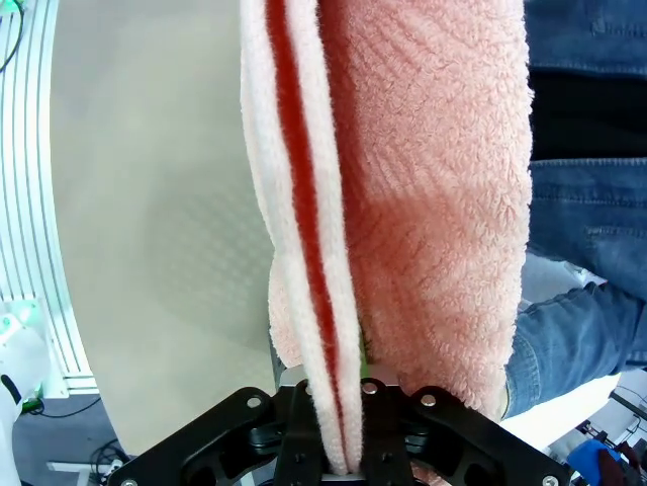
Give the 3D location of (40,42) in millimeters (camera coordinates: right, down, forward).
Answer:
(-543, -396, 459)

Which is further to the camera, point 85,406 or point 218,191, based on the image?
point 85,406

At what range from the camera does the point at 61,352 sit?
614 mm

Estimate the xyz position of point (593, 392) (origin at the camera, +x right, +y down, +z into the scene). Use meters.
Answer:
(1.132, 0.602, 1.155)

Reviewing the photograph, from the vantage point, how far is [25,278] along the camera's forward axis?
559 mm

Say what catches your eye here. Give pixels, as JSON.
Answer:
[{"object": "towel", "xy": [404, 203]}]

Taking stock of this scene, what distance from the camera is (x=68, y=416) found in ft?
4.458

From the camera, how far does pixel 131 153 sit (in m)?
0.463

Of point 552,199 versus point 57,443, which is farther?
point 57,443

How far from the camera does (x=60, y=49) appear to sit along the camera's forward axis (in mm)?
380

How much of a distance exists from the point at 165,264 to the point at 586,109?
601 millimetres

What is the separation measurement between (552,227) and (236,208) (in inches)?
17.49

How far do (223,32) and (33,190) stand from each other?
0.461 meters

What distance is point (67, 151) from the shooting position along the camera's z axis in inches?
16.81

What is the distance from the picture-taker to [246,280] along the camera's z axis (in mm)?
565

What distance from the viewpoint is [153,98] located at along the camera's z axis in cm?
45.3

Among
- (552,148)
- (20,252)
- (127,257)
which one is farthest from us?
(20,252)
